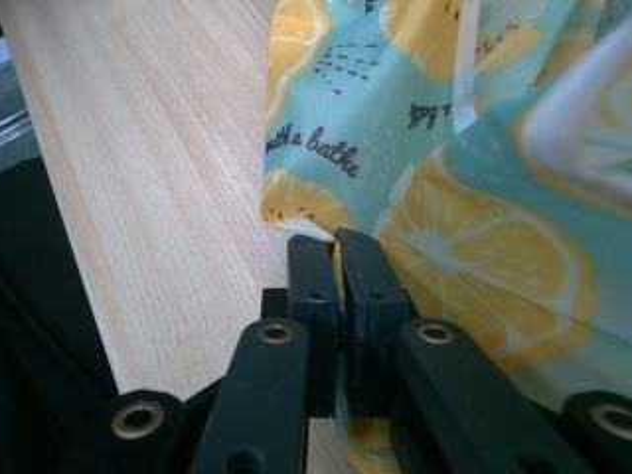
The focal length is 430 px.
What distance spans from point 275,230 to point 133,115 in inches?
3.79

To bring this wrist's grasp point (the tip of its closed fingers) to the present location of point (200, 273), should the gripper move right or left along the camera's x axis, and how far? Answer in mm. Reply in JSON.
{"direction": "left", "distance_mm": 40}

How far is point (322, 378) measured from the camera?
3.19 inches

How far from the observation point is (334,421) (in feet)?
0.298

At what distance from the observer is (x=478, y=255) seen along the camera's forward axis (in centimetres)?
9.6

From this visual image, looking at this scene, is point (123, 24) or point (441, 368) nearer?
point (441, 368)

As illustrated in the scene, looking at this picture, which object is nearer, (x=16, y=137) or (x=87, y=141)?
(x=87, y=141)

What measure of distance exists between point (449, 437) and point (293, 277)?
0.142 ft

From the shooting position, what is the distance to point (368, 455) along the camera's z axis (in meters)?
0.085

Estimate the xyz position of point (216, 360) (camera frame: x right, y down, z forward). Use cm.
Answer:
(-3.0, 3.6, 12.5)

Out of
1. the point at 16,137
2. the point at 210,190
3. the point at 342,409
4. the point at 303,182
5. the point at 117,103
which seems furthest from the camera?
the point at 16,137

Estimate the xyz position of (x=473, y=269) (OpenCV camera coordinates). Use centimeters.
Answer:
(3.4, 0.7, 9.7)

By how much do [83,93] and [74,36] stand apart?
0.050m

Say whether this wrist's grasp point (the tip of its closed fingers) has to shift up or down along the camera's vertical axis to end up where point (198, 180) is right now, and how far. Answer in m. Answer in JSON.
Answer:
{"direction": "up", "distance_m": 0.027}

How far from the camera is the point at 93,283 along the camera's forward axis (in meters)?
0.142

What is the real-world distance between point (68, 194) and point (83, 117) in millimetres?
42

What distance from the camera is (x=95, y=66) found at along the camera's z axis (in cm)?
20.1

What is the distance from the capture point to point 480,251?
96 mm

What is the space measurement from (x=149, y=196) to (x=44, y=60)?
0.117 meters

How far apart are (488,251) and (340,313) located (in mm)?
37

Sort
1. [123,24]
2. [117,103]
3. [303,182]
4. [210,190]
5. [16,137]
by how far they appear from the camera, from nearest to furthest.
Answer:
[303,182] → [210,190] → [117,103] → [123,24] → [16,137]

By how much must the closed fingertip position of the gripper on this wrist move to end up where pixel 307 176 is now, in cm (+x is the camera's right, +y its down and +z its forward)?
(-0.5, -2.4, 1.3)

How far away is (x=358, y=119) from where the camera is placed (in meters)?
0.130

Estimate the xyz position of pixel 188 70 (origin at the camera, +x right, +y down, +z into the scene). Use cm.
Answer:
(-5.7, -7.5, 18.9)

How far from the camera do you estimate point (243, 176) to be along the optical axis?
156mm

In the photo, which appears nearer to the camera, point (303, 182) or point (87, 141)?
point (303, 182)

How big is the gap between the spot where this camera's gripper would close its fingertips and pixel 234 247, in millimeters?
42
